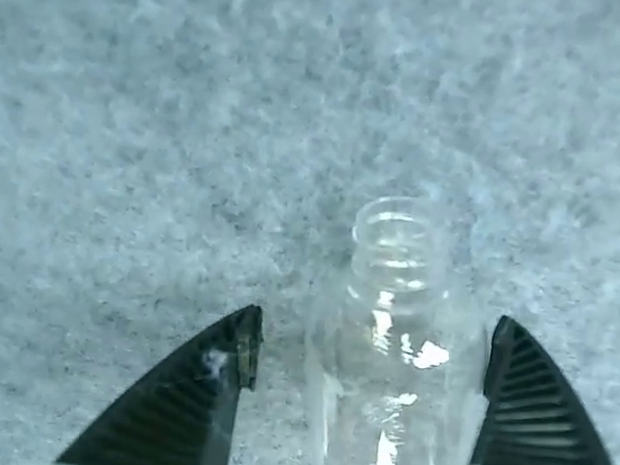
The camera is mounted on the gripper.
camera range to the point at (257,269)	14 cm.
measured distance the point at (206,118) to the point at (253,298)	5 cm.
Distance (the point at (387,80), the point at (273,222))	4 cm.
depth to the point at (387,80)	11 cm.
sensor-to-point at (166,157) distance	12 cm.
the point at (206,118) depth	12 cm.
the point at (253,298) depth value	14 cm.
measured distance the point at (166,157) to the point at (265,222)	3 cm.
